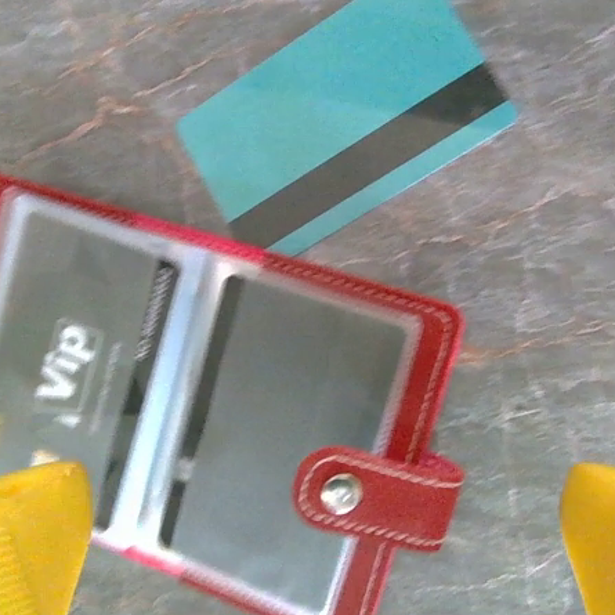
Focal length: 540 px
Q: A graduated filter darkens the photo progressively toward its bottom edge. Which of the teal credit card at pixel (384,93) or the grey VIP credit card at pixel (68,351) gets darkened more?
A: The grey VIP credit card
Q: To stack the grey VIP credit card at pixel (68,351) on top of the teal credit card at pixel (384,93), which way across the picture must the grey VIP credit card at pixel (68,351) be moved, left or right?
A: Right
Q: If the grey VIP credit card at pixel (68,351) were nudged away from the picture's centre line, which way would it travel, right or left?
A: Left
Q: Taking image rows numbered from the top, is the row of the teal credit card at pixel (384,93) minus the row of the grey VIP credit card at pixel (68,351) negative or positive?
A: Negative
